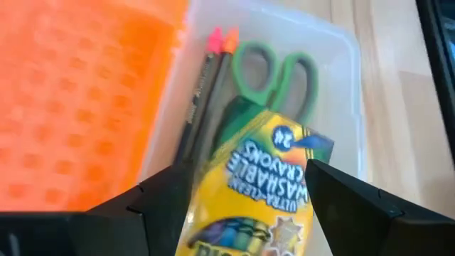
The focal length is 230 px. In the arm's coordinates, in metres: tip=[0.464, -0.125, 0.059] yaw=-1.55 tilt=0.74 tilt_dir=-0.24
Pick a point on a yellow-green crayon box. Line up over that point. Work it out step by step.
Yellow-green crayon box: at (249, 220)
Going straight down, the gripper lands at: (240, 176)
Error right in the image ≈ 0.006 m
Error up in the image ≈ -0.022 m
Image right, in the arm's axes = (cos(yaw), sin(yaw)) = (cos(-1.55), sin(-1.55)) = (0.021, -1.000)
Image up, in the arm's axes = (-sin(yaw), cos(yaw)) = (1.000, 0.021)
Move = error right × image right + error up × image up = 0.006 × (0.021, -1.000) + (-0.022) × (1.000, 0.021) = (-0.022, -0.006) m
Target = tip + move = (0.464, -0.125) + (-0.022, -0.006) = (0.442, -0.131) m
Length of the move = √((-0.022)² + (-0.006)²) = 0.023 m
Lined up already (within 0.02 m)? 0.023 ≥ 0.02, so no
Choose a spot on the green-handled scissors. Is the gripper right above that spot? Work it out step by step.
Green-handled scissors: at (269, 97)
Going straight down, the gripper lands at: (240, 176)
Error right in the image ≈ 0.031 m
Error up in the image ≈ 0.067 m
Image right, in the arm's axes = (cos(yaw), sin(yaw)) = (cos(-1.55), sin(-1.55)) = (0.021, -1.000)
Image up, in the arm's axes = (-sin(yaw), cos(yaw)) = (1.000, 0.021)
Move = error right × image right + error up × image up = 0.031 × (0.021, -1.000) + 0.067 × (1.000, 0.021) = (0.068, -0.030) m
Target = tip + move = (0.464, -0.125) + (0.068, -0.030) = (0.532, -0.155) m
Length of the move = √(0.068² + (-0.030)²) = 0.074 m
Lined up (within 0.02 m)? 0.074 ≥ 0.02, so no
